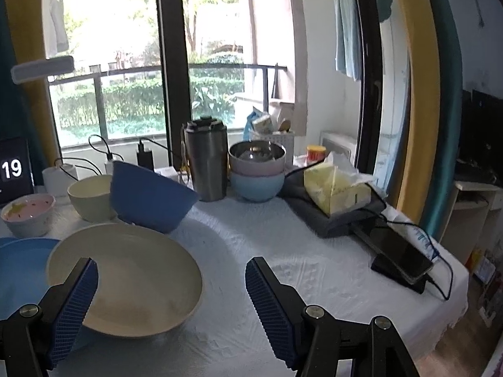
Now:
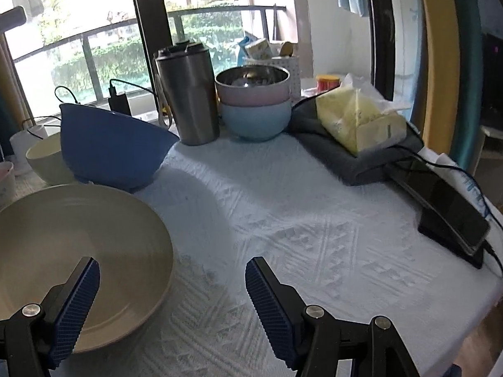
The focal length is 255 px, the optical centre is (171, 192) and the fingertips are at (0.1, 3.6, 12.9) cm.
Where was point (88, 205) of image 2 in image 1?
[134, 241]
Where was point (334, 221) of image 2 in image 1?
[309, 262]
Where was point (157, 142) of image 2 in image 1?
[185, 199]
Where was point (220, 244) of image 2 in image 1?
[229, 276]
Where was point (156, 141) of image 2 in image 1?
[184, 198]
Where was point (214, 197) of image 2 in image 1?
[224, 243]
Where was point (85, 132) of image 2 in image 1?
[132, 186]
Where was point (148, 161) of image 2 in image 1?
[176, 212]
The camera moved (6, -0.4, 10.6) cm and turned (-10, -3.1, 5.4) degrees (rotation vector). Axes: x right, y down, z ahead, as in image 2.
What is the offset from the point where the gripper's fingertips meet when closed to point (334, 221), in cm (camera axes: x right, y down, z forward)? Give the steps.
In image 1: (309, 262)
Lens distortion: too large to triangulate
Depth by eye ≈ 21.1 cm
Right of the camera ≈ 16.0 cm
Down from the camera ≈ 2.9 cm
Offset = (right, down, depth) - fingertips = (16.0, 2.9, 21.1) - (0.1, 3.6, 12.9) = (15.9, -0.7, 8.2) cm
Between the fingers? no
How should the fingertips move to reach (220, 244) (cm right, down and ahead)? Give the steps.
In image 1: (229, 276)
Lens distortion: too large to triangulate
Depth by eye ≈ 22.9 cm
Right of the camera ≈ 4.5 cm
Down from the camera ≈ 4.9 cm
Offset = (right, down, depth) - fingertips = (4.5, 4.9, 22.9) - (0.1, 3.6, 12.9) = (4.4, 1.3, 10.0) cm
Between the fingers? no
